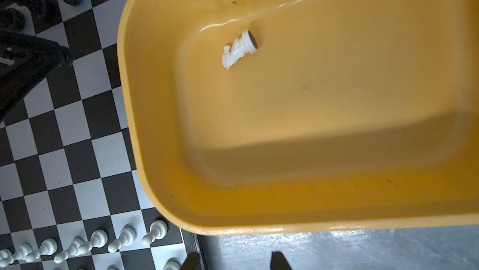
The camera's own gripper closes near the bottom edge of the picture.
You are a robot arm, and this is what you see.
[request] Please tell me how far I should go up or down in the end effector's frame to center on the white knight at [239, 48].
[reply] Up 0.069 meters.
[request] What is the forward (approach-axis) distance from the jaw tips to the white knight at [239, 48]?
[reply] Approx. 0.128 meters.
